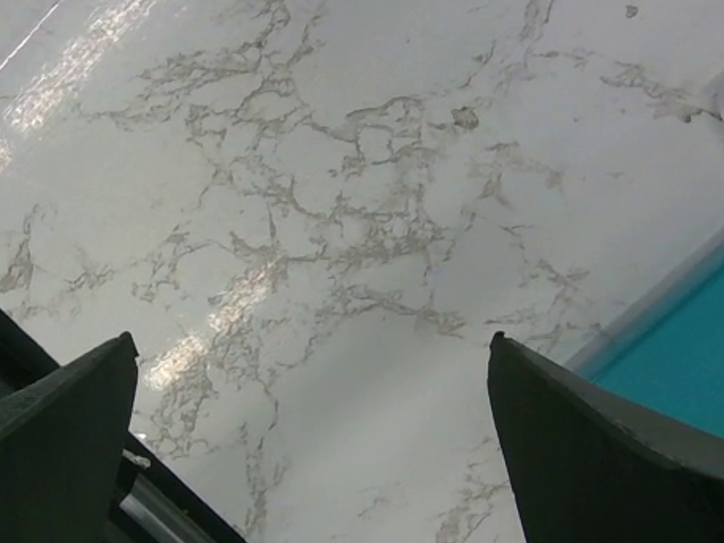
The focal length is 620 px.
<question>Compute the depth of the spot at pixel [260, 470] in camera coordinates. Use millimeters.</question>
<answer>322 millimetres</answer>
<question>Where along the depth axis is the spot at pixel [639, 356], counting from the camera, in millimeters?</question>
<answer>292 millimetres</answer>
<question>The spot at pixel [444, 124] is how far from the camera, in millimeters?</question>
<answer>281 millimetres</answer>
<question>distance from camera to the spot at pixel [132, 255], in millimeters?</question>
<answer>290 millimetres</answer>
<question>Estimate the real-world distance between the spot at pixel [132, 255] and the spot at pixel [133, 103]. Use millimeters.</question>
<answer>71 millimetres</answer>
<question>nearer the camera? the spot at pixel [133, 103] or the spot at pixel [105, 431]</question>
<answer>The spot at pixel [105, 431]</answer>
<question>Could you tell me how far apart the spot at pixel [444, 124] and the spot at pixel [97, 216] really are, in millimeters?</question>
<answer>167 millimetres</answer>
